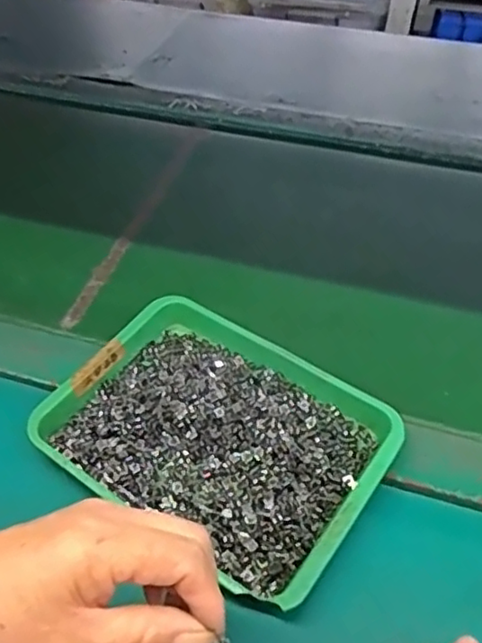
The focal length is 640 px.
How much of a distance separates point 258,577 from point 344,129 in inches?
22.51

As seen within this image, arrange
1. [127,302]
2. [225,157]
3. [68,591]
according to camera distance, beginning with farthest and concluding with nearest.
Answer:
[225,157] > [127,302] > [68,591]

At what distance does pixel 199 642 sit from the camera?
26.2cm

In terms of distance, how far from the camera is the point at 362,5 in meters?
2.21

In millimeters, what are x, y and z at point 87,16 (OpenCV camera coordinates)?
(-262, -521, 1092)

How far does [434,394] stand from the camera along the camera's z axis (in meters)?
0.50

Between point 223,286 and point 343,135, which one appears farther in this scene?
point 343,135

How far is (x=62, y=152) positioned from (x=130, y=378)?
19.06 inches

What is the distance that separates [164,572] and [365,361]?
0.32m

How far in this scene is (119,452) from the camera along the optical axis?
0.43 metres

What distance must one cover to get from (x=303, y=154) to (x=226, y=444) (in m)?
0.43

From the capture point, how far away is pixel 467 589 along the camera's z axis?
15.29 inches

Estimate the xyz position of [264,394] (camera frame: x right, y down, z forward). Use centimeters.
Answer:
(1.7, 5.2, 45.9)

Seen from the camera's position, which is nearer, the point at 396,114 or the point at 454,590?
the point at 454,590

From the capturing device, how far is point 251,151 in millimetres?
766

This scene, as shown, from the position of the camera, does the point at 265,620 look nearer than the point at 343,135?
Yes

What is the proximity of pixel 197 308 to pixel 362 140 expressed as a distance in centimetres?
37.6

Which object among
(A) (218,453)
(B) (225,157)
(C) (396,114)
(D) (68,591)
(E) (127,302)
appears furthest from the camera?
(C) (396,114)

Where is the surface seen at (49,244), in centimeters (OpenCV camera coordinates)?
(-19.7, -7.9, 65.2)

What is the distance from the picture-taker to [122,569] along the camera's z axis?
0.25 meters

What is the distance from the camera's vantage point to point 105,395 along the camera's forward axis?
47.0cm

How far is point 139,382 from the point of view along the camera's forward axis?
47.2cm

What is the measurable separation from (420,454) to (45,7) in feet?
3.17
